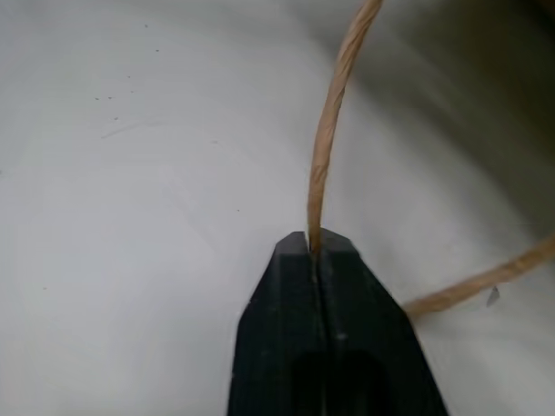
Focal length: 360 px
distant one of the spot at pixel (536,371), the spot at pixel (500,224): the spot at pixel (500,224)
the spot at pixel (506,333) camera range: 9.5 centimetres
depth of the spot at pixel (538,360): 9.3 centimetres
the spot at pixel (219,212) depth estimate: 11.0 centimetres
